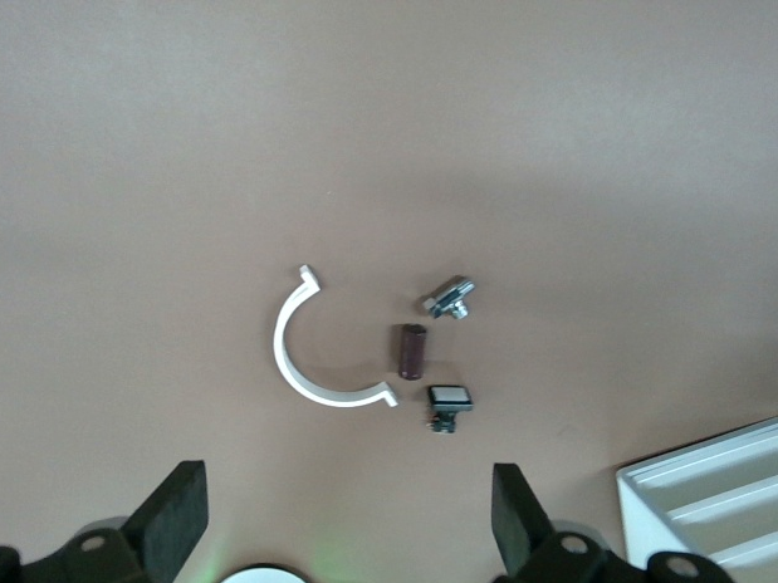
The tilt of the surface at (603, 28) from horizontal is 0°.
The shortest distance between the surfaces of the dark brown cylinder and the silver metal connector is 1.7 centimetres.
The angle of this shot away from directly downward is 20°.
